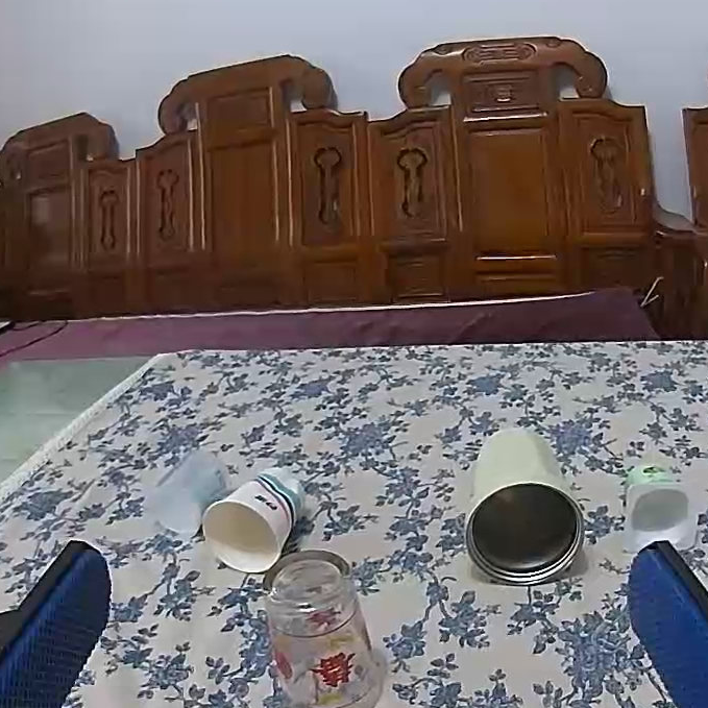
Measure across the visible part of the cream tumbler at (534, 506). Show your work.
Actual span ~ 8.6 cm
Edge pixels: (470, 506), (579, 506)
Span in pixels = 579 - 470 = 109 px
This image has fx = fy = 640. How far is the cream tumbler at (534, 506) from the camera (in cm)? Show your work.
Depth = focal length * actual span / span in pixels = 640 * 8.6 / 109 = 50.5 cm
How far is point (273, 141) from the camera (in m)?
1.624
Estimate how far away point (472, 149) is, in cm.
150.4
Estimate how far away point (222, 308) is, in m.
1.728
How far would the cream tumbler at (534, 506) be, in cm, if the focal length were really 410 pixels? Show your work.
Depth = focal length * actual span / span in pixels = 410 * 8.6 / 109 = 32.3 cm
